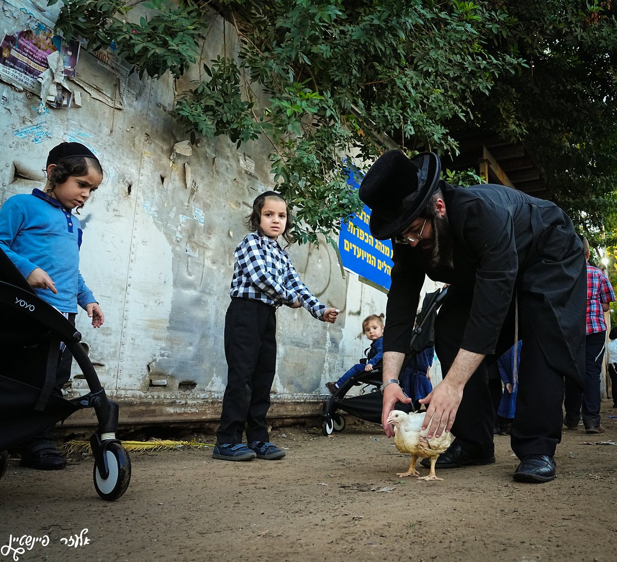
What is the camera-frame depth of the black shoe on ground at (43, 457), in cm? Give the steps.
Edge pixels: (20, 461), (66, 461)
Real span across the view ≈ 24.9 cm
Span in pixels = 66 - 20 = 46 px
Focal length ≈ 570 px
Distance = focal length * real span / span in pixels = 570 * 24.9 / 46 = 308.5 cm
